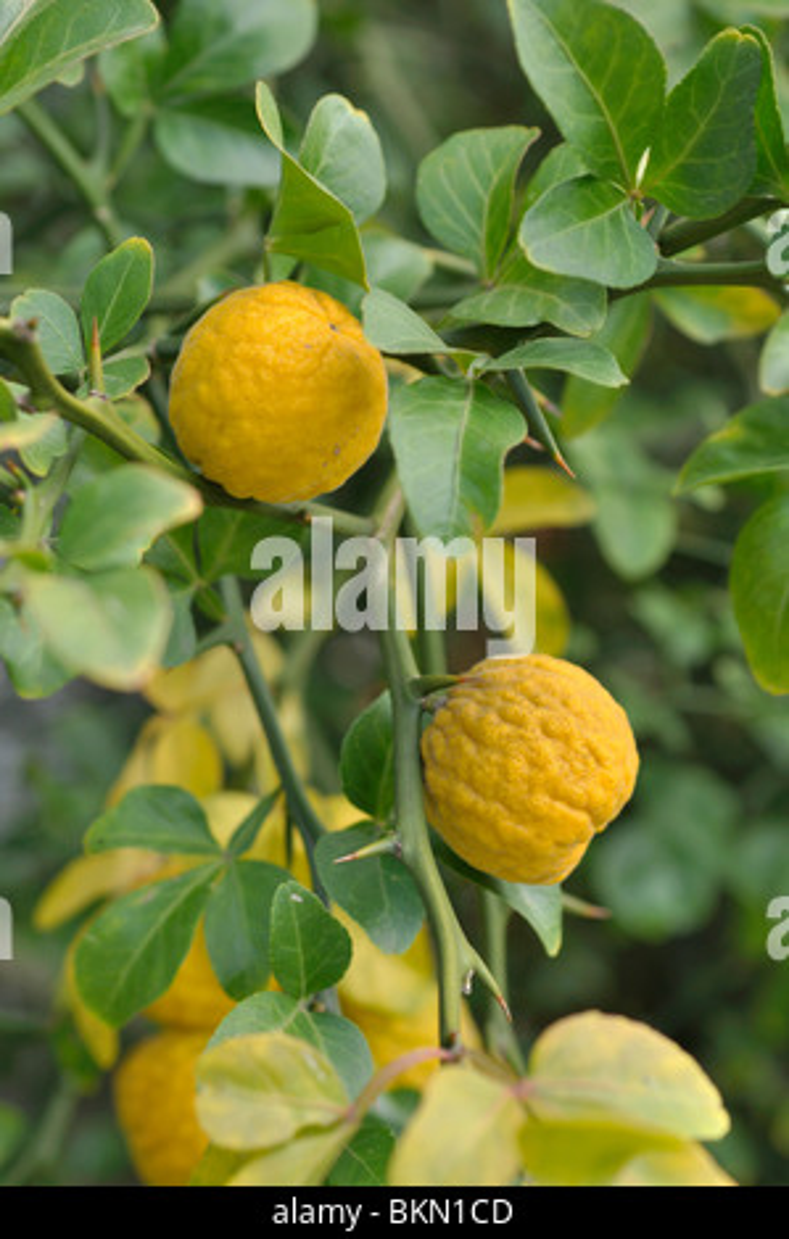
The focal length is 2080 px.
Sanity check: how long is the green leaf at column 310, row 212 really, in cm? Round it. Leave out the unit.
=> 4
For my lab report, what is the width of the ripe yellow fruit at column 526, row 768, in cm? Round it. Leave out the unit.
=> 4
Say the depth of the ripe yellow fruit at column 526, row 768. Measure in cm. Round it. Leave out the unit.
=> 39
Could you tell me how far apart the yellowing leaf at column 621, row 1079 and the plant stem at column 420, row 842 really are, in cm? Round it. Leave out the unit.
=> 8
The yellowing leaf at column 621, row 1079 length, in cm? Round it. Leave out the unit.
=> 3
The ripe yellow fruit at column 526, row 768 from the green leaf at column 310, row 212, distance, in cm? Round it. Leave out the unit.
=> 11
